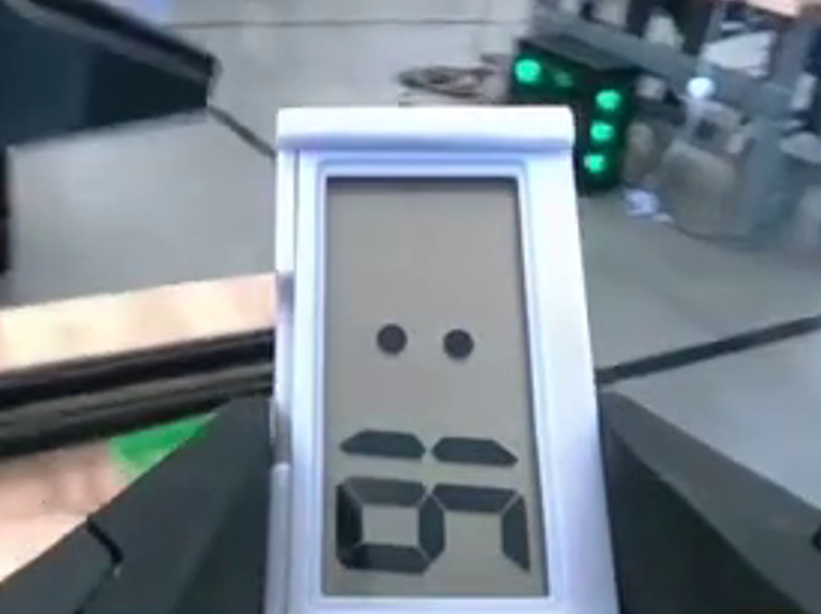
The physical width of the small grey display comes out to 2.2 centimetres.
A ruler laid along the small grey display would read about 4.6 centimetres.
